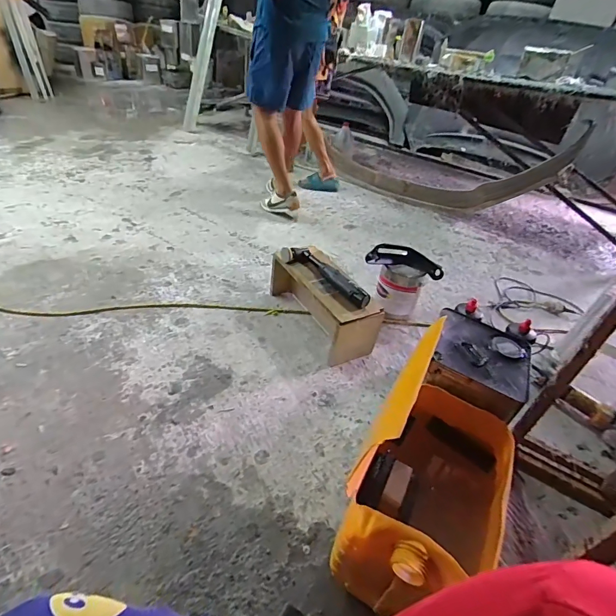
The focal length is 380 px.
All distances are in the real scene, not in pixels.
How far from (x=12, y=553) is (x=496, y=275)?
1.983 m

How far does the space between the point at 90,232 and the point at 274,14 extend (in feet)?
4.299

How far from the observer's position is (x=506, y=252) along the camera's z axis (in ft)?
6.750

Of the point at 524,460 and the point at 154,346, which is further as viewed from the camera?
the point at 154,346

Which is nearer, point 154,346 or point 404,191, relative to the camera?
point 154,346

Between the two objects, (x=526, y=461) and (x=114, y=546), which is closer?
(x=114, y=546)

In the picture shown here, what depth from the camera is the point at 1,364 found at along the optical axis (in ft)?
3.658

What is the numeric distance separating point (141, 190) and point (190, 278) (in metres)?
0.967

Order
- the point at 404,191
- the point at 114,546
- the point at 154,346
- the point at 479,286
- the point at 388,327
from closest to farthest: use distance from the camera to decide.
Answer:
the point at 114,546
the point at 154,346
the point at 388,327
the point at 479,286
the point at 404,191

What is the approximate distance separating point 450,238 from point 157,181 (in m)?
1.796

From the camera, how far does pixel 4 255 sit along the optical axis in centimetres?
154.6

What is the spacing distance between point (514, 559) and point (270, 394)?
2.266 ft

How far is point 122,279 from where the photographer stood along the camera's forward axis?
1.496m

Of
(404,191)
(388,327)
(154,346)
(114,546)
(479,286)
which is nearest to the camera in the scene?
(114,546)

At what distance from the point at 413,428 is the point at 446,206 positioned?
188.2 centimetres

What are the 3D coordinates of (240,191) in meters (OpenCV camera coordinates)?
(-0.429, -0.739, 2.374)

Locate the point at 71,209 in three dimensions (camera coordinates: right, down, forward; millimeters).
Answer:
(-1219, -509, 1904)

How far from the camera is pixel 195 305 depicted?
1.428 metres

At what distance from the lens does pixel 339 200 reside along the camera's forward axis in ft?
8.104

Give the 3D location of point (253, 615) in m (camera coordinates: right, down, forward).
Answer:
(-0.103, 0.574, 0.746)

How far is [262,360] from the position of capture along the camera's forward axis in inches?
49.01

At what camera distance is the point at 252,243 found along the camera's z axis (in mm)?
1846

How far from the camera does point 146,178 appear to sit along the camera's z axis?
232.6cm
